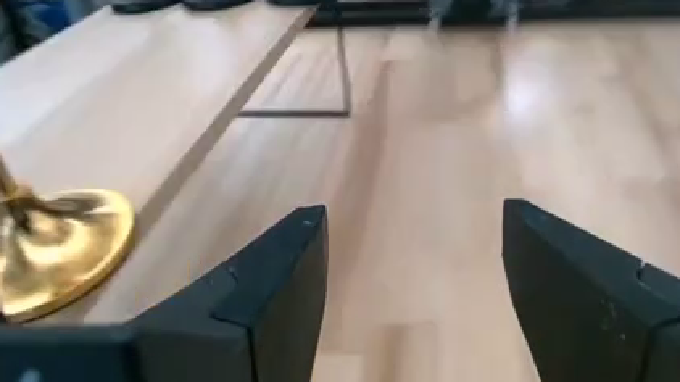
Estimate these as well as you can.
[INFO] the gold holder at (42, 245) sideways correction: Left 13.1 centimetres
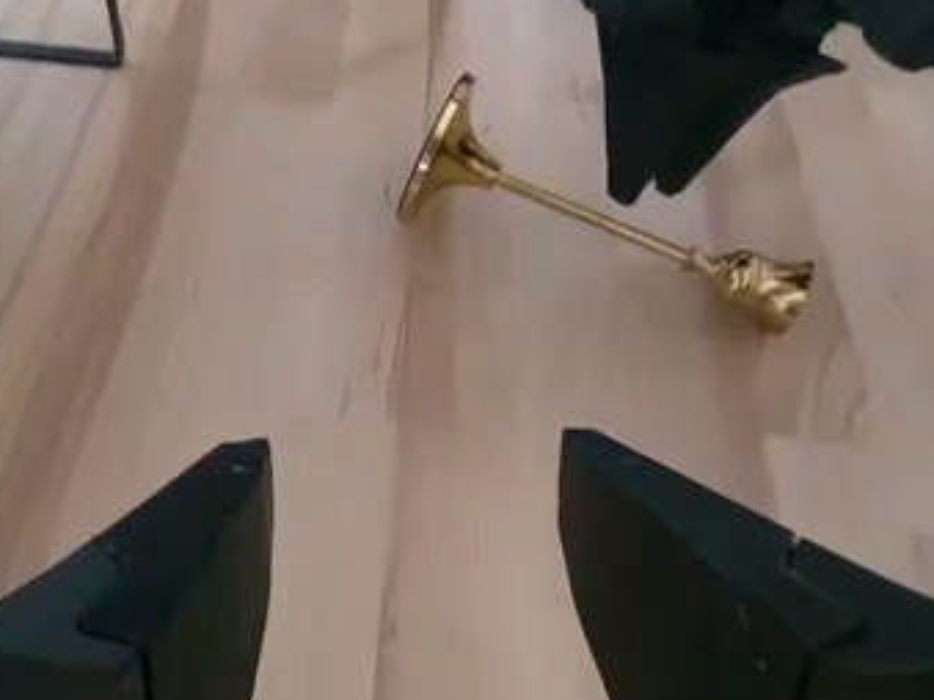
[INFO] the gold holder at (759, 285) sideways correction: Right 15.5 centimetres
